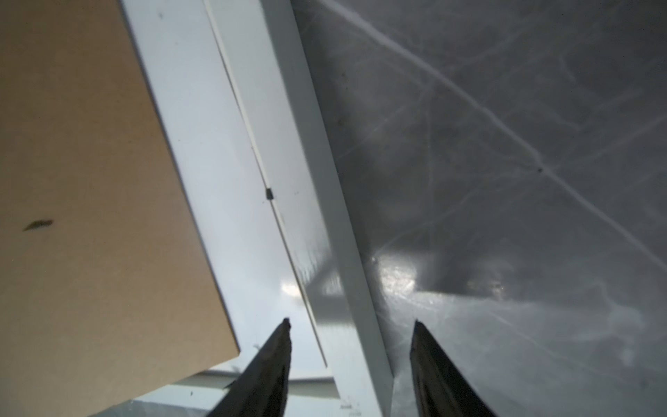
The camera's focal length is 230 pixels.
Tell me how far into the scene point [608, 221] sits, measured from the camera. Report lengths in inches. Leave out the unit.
3.3
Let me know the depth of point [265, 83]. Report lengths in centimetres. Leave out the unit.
8.2
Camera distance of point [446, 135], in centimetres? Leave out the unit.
9.1
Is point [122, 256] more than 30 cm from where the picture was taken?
No.
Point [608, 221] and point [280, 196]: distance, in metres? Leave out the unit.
0.121
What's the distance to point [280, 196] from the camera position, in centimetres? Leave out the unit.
9.2
